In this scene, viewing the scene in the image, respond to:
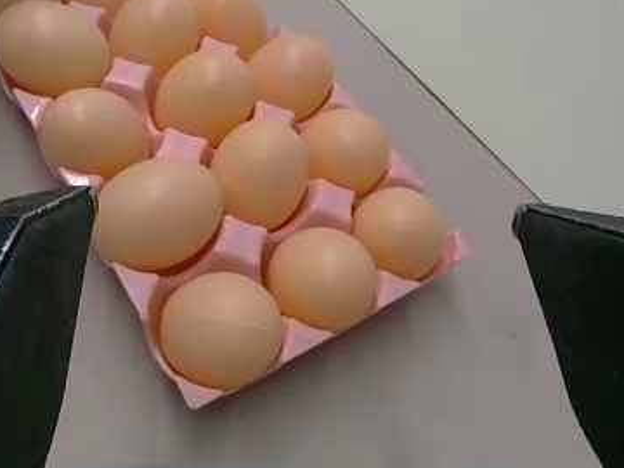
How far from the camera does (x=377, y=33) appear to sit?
1.350 feet

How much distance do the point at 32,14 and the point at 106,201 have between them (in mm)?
94

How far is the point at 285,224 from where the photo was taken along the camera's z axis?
272mm

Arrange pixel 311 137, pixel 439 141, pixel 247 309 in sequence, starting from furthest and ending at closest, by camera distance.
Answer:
pixel 439 141, pixel 311 137, pixel 247 309

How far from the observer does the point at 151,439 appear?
0.235m

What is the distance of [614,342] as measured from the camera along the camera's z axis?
0.082 metres

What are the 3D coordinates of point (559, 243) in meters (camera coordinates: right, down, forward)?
(0.033, 0.001, 0.095)

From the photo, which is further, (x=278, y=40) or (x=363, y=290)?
(x=278, y=40)

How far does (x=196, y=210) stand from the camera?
0.241 meters

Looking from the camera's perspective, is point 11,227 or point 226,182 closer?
point 11,227

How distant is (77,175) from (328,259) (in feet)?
0.327

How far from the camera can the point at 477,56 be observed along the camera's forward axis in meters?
0.422

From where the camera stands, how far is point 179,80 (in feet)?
0.926

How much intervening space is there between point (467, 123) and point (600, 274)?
30.7 cm

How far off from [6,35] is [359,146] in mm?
153

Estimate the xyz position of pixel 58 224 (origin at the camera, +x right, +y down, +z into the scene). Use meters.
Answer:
(-0.032, -0.001, 0.083)

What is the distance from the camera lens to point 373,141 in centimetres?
29.0

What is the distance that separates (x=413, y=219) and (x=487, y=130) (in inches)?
5.20

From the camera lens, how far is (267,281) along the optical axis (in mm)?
256

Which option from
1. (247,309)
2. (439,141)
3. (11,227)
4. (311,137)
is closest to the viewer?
(11,227)

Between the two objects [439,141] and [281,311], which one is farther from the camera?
[439,141]

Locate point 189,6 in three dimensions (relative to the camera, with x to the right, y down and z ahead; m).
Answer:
(-0.058, -0.109, 0.316)

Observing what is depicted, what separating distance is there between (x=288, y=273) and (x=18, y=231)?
0.593 feet
